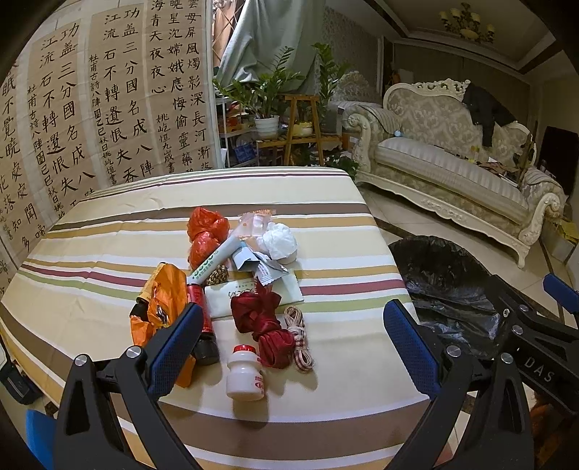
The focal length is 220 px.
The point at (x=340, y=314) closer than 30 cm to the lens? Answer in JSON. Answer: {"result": true}
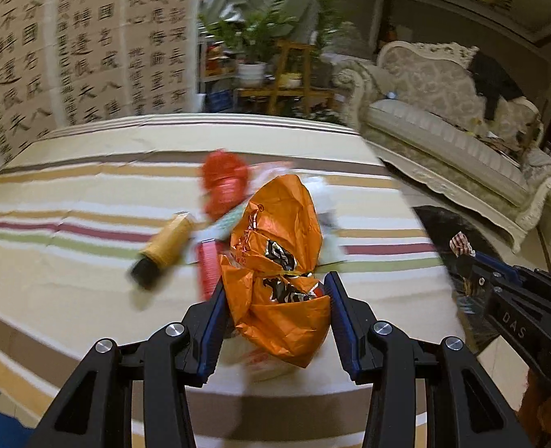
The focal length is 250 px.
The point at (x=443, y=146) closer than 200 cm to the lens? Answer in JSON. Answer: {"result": true}
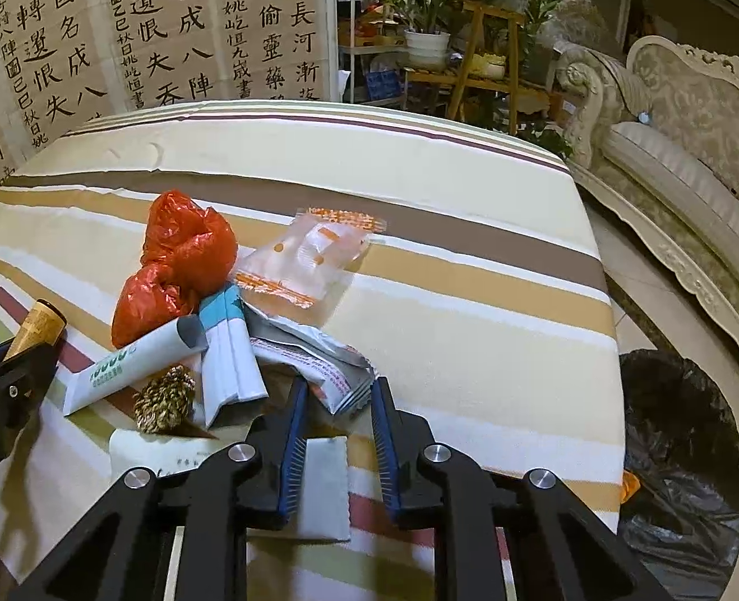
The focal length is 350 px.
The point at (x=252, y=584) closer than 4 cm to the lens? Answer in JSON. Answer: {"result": false}
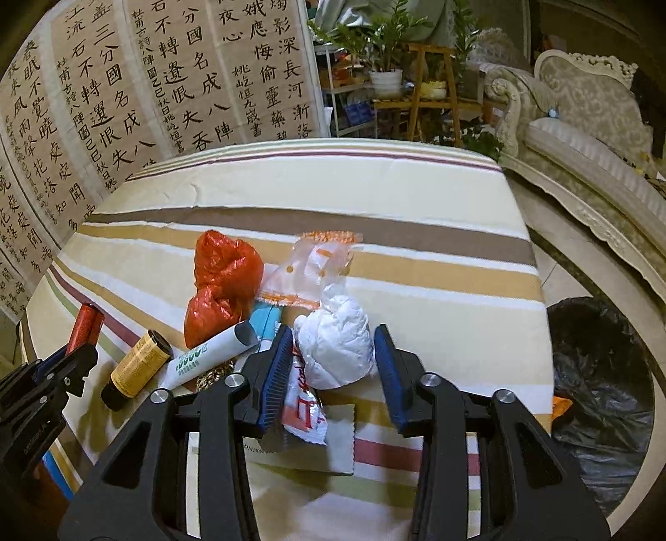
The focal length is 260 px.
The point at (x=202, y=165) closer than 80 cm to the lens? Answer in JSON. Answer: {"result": true}
